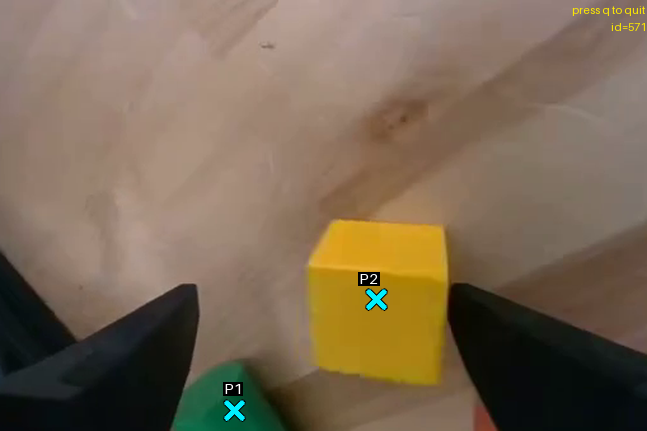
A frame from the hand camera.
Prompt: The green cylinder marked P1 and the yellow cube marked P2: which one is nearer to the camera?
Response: yellow cube

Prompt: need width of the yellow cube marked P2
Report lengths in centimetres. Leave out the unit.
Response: 3.0

